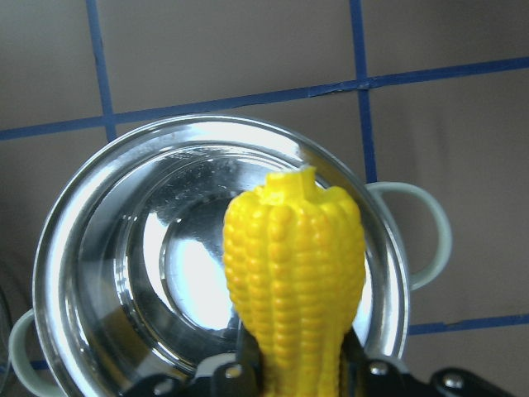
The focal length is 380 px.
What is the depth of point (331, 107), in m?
0.357
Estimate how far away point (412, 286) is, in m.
0.246
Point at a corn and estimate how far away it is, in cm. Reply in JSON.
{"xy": [294, 246], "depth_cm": 12.2}
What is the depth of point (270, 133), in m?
0.231
